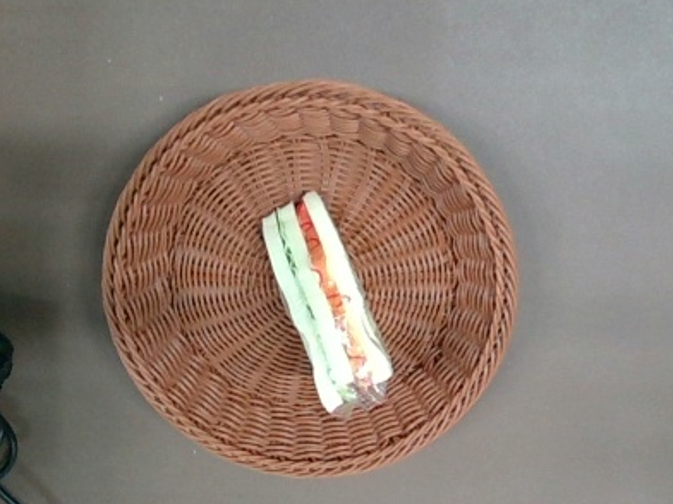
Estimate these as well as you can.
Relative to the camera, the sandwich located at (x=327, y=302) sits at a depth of forty-three centimetres.
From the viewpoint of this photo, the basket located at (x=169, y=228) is fifty centimetres away.
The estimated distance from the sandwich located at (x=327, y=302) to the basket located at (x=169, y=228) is fourteen centimetres.
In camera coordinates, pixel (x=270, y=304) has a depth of fifty-two centimetres.
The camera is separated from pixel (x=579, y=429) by fifty-six centimetres.
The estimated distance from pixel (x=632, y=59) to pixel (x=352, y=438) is thirty-five centimetres.
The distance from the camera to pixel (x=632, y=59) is forty-eight centimetres.
